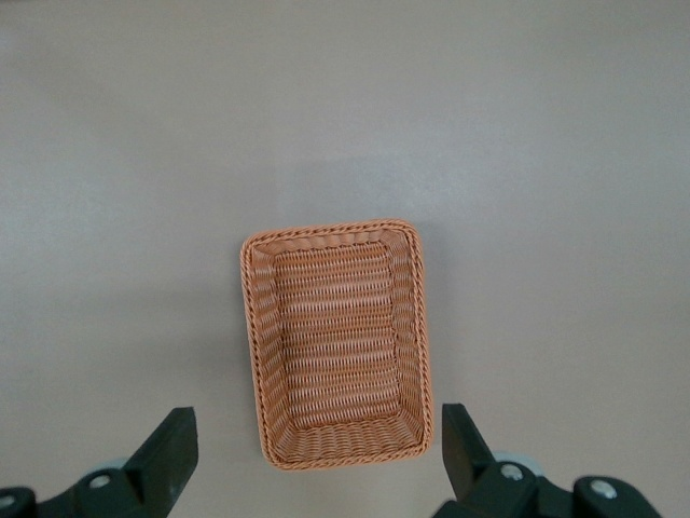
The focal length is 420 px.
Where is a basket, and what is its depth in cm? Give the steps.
Position in the image: (334, 294)
Edge pixels: (328, 225), (350, 464)
Size in pixels = √((350 − 328)² + (464 − 225)²) = 240 px
Physical size ≈ 33.8 cm
Depth = focal length × physical size ÷ size in pixels = 420 × 33.8 ÷ 240 = 59.1 cm
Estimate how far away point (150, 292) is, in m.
0.63
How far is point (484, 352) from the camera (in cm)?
64.0
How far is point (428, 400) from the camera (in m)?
0.58
